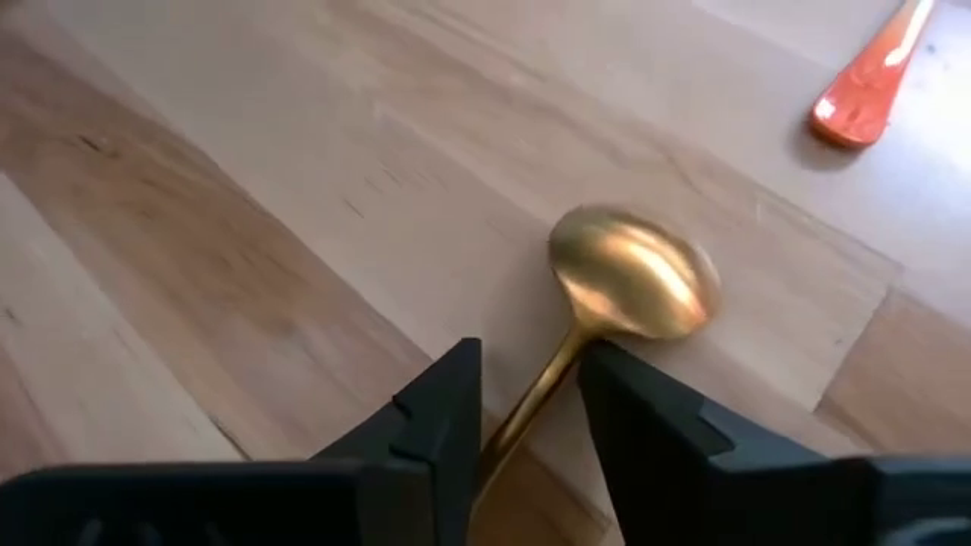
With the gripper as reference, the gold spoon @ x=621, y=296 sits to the right.
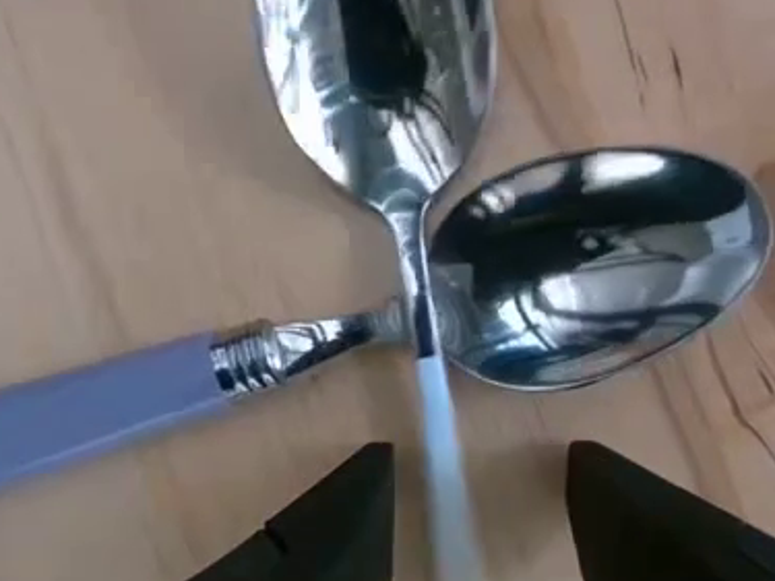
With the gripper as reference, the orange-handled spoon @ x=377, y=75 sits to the left.
